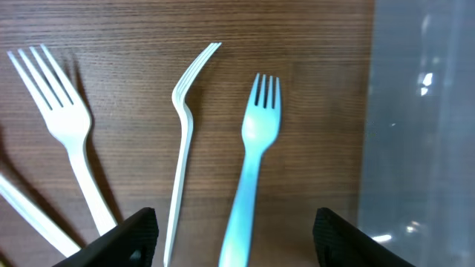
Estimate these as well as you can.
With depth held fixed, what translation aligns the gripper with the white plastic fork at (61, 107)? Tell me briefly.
Roughly 11.5 centimeters left and 1.9 centimeters up.

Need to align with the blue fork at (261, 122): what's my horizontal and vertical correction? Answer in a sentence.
Correction is 1.7 centimeters right and 0.5 centimeters up.

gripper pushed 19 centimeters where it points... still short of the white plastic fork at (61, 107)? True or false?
false

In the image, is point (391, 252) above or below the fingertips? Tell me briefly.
Point (391, 252) appears below the fingertips in the image.

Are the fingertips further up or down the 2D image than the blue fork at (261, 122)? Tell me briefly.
The fingertips are further down in the 2D image.

